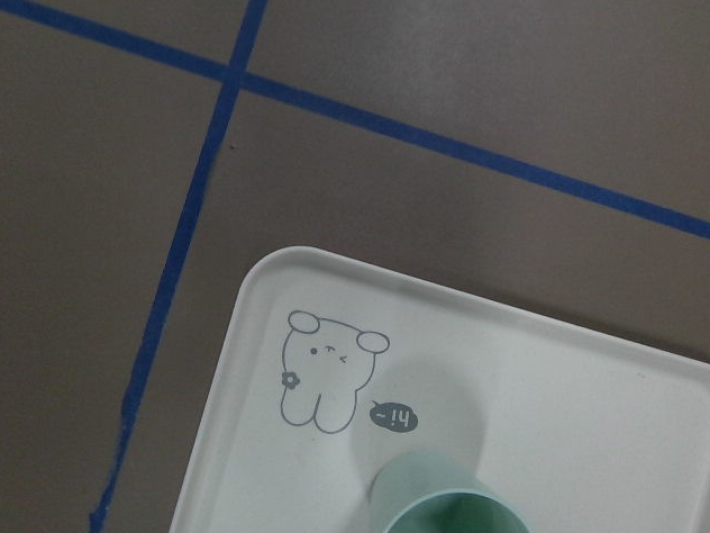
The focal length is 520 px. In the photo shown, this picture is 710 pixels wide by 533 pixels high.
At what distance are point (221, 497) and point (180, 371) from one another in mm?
74

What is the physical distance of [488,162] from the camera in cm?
30.7

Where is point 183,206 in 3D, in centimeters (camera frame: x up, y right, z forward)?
(3.4, -9.7, 29.5)

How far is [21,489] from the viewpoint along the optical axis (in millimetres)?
289

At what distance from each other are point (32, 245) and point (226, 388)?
0.135 meters

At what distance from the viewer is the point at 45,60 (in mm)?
289

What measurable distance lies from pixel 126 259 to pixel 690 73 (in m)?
0.355

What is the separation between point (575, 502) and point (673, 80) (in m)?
0.262

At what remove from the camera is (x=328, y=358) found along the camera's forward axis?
0.972 feet

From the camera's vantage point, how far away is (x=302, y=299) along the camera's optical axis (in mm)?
294

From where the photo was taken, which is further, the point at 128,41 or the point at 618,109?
the point at 618,109

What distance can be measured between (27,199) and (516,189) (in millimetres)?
280

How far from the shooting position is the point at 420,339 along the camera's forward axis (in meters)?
0.300

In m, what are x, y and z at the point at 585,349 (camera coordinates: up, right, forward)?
(-0.049, 0.137, 0.307)

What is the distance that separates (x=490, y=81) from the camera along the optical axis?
307 millimetres

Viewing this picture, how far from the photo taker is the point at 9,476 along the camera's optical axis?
0.288 meters

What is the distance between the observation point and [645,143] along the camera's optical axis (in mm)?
314

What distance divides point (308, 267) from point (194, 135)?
9.9 centimetres

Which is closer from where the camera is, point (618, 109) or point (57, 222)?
point (57, 222)

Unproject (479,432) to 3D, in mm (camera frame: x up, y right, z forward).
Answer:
(-97, 73, 303)
